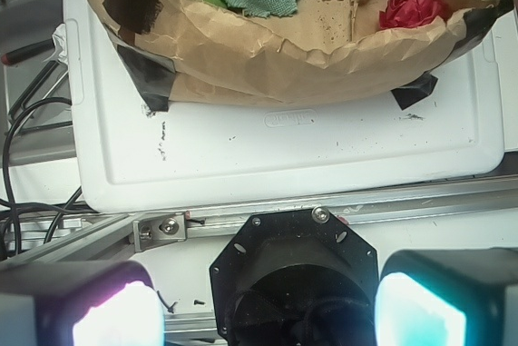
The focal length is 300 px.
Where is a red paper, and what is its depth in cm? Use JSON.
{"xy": [415, 8], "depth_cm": 23.8}
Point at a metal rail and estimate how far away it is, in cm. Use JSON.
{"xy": [344, 207], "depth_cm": 30.3}
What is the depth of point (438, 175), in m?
0.30
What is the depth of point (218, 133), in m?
0.31
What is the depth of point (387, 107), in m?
0.30
